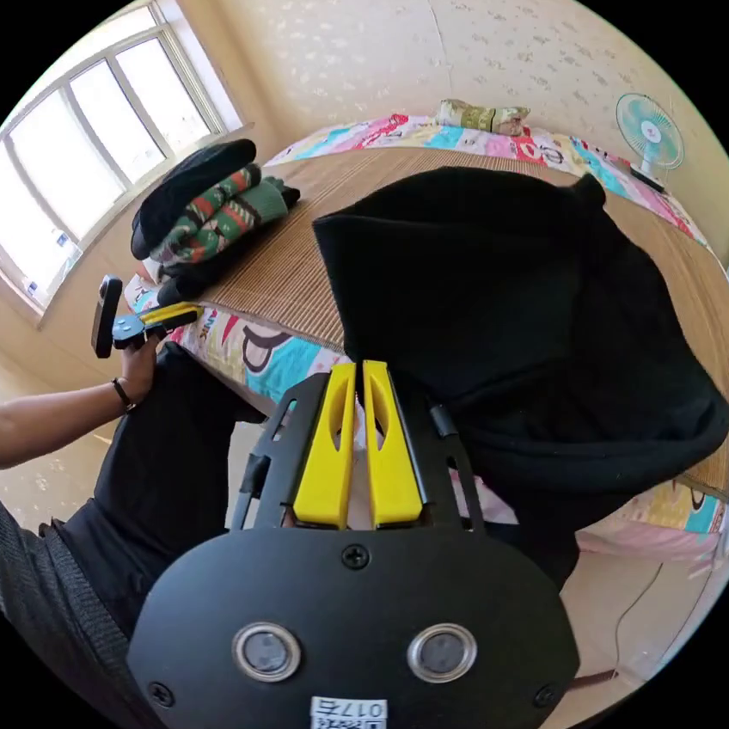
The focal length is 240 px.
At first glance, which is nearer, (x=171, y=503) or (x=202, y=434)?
(x=171, y=503)

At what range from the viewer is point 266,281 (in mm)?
446

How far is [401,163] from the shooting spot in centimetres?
65.0

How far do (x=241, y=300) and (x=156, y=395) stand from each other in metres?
0.278

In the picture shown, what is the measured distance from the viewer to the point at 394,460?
7.2cm

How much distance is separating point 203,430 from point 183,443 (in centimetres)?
6.8

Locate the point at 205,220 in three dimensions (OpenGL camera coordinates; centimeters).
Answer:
(-35.4, 32.9, -42.0)

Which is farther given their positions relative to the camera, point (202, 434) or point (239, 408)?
point (239, 408)

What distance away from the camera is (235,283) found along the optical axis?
0.469 meters

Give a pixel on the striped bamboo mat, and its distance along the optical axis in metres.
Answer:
[286, 268], 0.452 metres

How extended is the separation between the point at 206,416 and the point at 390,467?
1.883 feet

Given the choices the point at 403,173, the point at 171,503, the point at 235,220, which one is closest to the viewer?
the point at 171,503

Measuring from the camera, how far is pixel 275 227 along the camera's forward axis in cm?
56.2

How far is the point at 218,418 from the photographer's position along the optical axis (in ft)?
1.755

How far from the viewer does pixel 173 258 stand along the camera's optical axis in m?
0.369

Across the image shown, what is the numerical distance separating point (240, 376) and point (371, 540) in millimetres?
410

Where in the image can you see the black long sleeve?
[510,311]

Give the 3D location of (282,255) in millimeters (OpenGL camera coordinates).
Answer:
(-178, 238, -481)

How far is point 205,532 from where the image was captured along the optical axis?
33.2 centimetres
